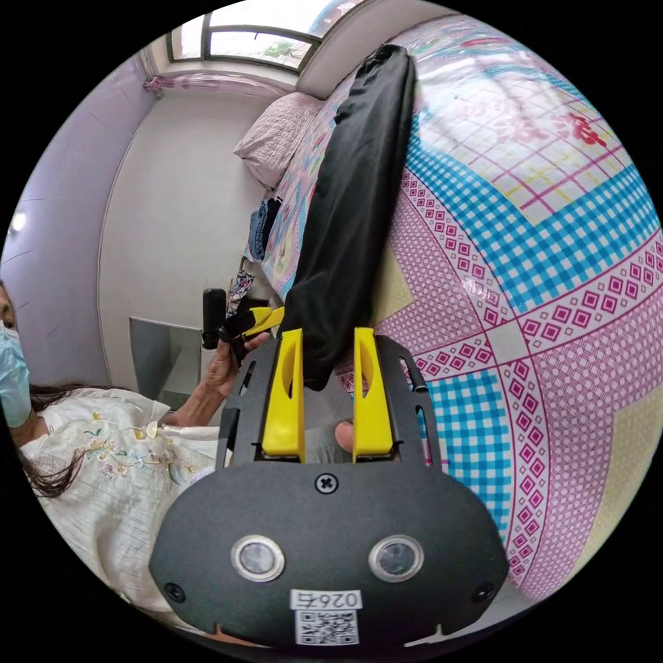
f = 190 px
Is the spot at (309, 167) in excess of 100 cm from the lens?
No
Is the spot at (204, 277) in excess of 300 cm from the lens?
No
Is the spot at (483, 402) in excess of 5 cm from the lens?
Yes
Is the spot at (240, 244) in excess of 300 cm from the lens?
No
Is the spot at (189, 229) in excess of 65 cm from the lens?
Yes
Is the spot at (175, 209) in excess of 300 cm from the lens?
No
